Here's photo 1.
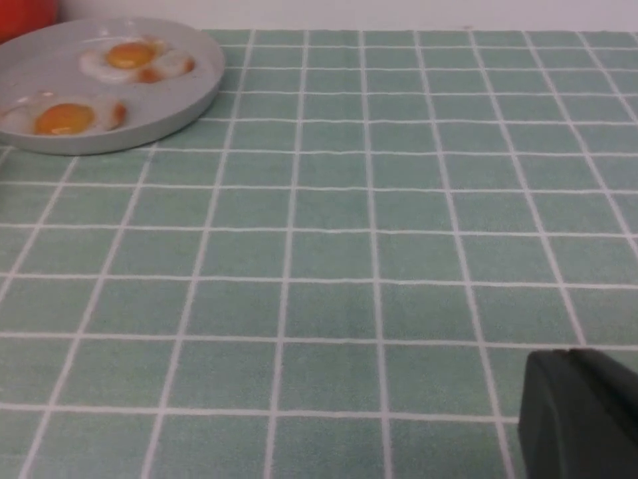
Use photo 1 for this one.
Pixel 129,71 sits 477 millimeters from the camera.
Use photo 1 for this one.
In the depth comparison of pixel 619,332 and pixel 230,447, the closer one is pixel 230,447.
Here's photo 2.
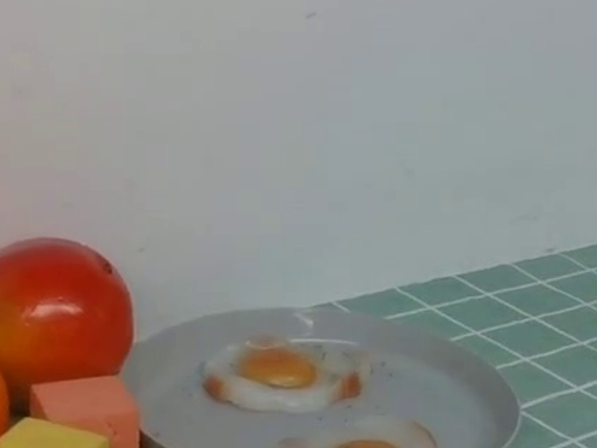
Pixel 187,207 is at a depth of 677 millimeters.
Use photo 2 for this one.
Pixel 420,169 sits 764 millimeters from the camera.
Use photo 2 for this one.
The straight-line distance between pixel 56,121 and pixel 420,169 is 234 millimeters.
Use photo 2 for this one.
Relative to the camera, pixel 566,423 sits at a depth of 660 millimeters.
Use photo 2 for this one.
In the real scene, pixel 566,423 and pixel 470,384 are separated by 57 millimeters, point to point.
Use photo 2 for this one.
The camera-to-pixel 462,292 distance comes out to 811 millimeters.
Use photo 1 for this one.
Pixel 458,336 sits 289 millimeters from the camera.
